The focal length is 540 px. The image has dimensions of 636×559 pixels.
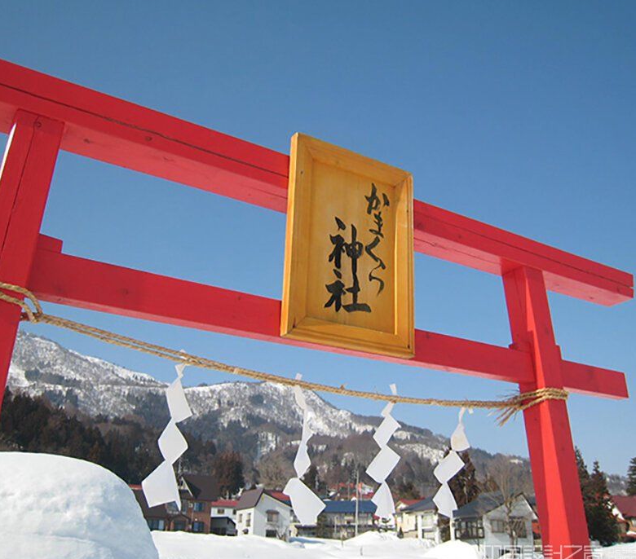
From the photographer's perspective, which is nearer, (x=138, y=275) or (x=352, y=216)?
(x=138, y=275)

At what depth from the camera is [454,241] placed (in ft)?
10.8

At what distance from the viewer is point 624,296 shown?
395cm

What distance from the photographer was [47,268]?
2.12m

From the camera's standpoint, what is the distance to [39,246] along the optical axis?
7.03 feet

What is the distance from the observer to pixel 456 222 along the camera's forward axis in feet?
11.0

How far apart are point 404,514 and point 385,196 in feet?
131

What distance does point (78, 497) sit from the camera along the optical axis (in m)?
5.43

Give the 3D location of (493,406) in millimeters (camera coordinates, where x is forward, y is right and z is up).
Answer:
(3276, 1067, -769)

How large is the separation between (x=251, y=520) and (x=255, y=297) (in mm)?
41074

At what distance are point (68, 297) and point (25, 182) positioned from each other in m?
0.49

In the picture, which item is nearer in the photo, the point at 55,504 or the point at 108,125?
the point at 108,125

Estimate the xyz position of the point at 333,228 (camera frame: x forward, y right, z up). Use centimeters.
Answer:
(281, 8, 27)

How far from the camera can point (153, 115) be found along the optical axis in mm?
2577

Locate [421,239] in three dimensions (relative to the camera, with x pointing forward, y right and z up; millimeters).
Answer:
(3271, 630, 245)

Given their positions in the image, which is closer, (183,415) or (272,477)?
(183,415)

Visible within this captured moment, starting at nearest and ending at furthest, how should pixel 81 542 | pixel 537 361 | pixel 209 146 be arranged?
1. pixel 209 146
2. pixel 537 361
3. pixel 81 542

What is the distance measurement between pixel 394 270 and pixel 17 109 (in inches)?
75.6

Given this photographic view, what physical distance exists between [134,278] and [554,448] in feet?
8.08

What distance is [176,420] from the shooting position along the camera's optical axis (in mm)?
2360

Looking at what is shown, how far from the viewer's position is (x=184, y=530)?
36.2m

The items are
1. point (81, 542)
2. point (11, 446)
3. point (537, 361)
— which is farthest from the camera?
point (11, 446)

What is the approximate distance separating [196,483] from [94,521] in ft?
119
